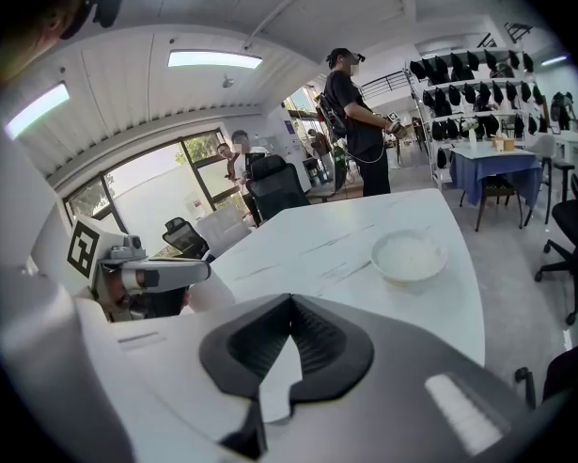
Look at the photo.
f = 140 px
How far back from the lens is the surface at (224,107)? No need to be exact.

8 feet.

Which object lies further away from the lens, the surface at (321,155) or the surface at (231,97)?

The surface at (321,155).

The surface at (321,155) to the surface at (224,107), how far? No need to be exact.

9 feet.

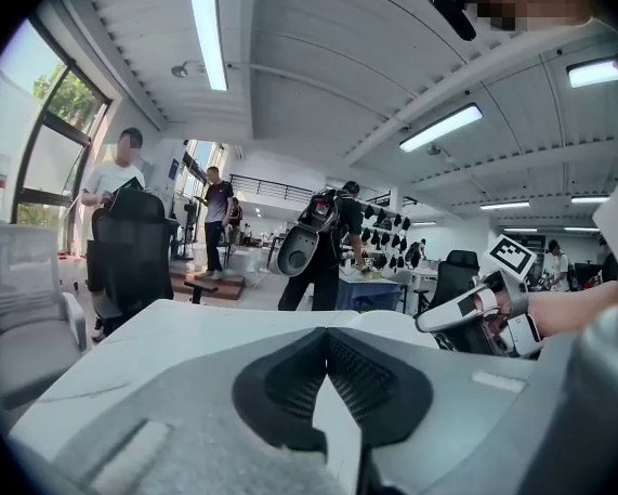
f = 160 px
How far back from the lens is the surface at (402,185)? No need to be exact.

12 feet.

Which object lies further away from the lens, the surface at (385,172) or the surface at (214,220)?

The surface at (385,172).

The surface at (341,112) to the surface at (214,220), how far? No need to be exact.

8 feet.

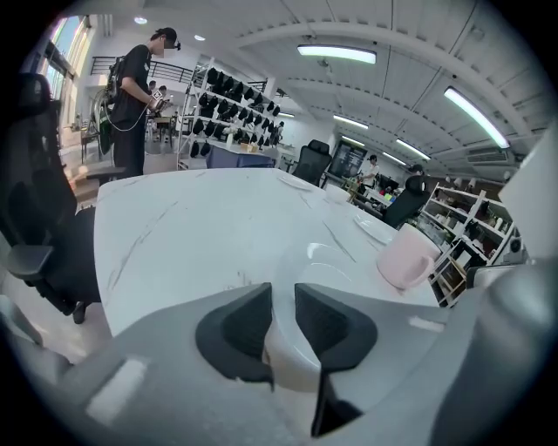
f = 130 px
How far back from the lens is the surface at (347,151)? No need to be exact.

15 feet.

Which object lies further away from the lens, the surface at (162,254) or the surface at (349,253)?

The surface at (349,253).

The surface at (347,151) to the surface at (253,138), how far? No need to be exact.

13 feet.

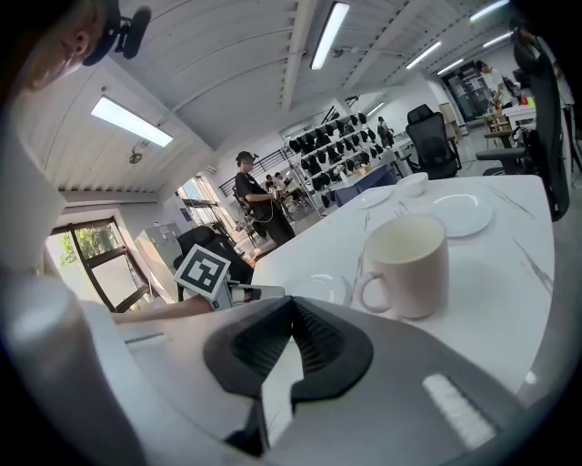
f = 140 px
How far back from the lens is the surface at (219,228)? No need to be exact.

12 feet.

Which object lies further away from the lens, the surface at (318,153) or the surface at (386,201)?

The surface at (318,153).

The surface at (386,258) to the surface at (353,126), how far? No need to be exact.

12 feet.

